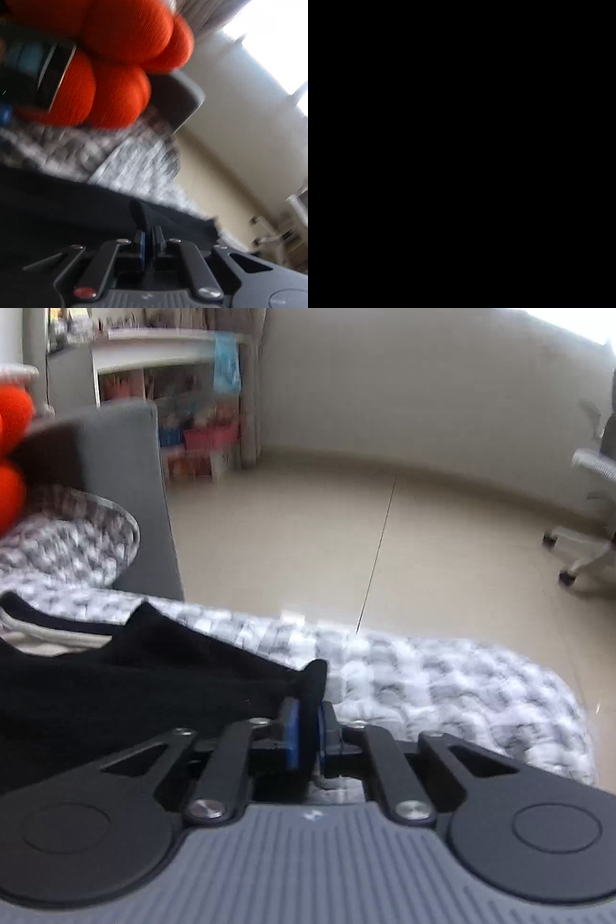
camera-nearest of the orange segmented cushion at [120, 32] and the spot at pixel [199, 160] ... The orange segmented cushion at [120, 32].
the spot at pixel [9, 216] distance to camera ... 139 mm.
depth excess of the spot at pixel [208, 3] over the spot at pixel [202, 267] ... 1386 mm.
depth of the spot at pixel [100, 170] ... 253 mm.
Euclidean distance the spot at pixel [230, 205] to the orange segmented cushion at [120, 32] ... 1672 mm.
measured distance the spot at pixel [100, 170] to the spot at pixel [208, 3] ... 1880 mm.
